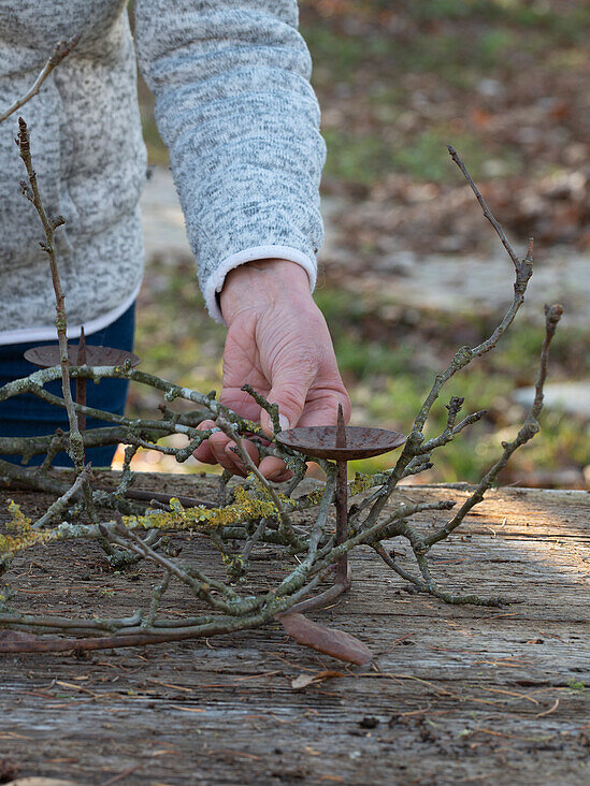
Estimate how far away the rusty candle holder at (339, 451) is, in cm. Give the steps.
Endpoints: (399, 432), (335, 582)
Real size ≈ 12.2 cm
Apparent size = sqrt((399 - 335)^2 + (582 - 432)^2) = 163 px
Focal length ≈ 2690 px
Distance = focal length * real size / apparent size = 2690 * 12.2 / 163 = 201.3 cm
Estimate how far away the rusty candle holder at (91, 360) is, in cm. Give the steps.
Endpoints: (26, 350), (86, 428)
Real size ≈ 8.2 cm
Apparent size = sqrt((86 - 26)^2 + (428 - 350)^2) = 98 px
Distance = focal length * real size / apparent size = 2690 * 8.2 / 98 = 225.1 cm
